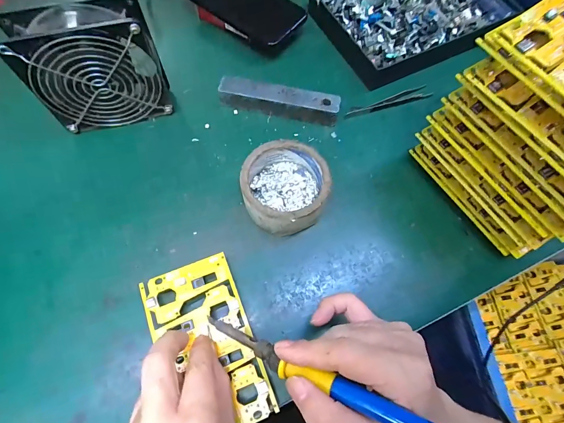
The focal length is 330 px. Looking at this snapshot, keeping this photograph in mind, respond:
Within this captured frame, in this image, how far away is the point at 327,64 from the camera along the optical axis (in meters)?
0.433

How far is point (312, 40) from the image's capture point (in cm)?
44.7

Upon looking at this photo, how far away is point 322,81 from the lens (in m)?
0.418

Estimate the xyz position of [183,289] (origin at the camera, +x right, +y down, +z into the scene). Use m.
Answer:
(-0.088, 0.070, 0.296)

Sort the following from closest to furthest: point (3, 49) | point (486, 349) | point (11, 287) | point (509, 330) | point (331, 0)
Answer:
1. point (3, 49)
2. point (11, 287)
3. point (331, 0)
4. point (486, 349)
5. point (509, 330)

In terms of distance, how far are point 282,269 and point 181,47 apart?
1.064 feet

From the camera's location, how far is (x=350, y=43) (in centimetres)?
41.1

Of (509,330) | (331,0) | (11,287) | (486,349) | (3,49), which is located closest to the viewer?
(3,49)

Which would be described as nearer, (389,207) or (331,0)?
(389,207)

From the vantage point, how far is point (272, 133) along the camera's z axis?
1.272 ft

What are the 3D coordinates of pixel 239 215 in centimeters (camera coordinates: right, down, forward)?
(-4.4, 0.4, 34.3)

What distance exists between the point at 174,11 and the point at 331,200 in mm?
351

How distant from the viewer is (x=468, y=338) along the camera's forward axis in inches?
22.80

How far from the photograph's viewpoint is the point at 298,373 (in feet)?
0.728

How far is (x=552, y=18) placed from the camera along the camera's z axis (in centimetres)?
22.0

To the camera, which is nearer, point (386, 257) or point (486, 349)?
point (386, 257)

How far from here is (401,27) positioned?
0.417 meters

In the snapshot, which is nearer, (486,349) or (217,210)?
(217,210)

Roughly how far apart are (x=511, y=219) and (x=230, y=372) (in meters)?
0.281

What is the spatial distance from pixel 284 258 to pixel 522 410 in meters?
0.548

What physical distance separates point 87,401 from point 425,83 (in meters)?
0.482

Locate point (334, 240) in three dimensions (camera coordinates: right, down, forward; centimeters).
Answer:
(5.3, 2.9, 33.8)

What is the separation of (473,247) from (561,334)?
1.578 ft
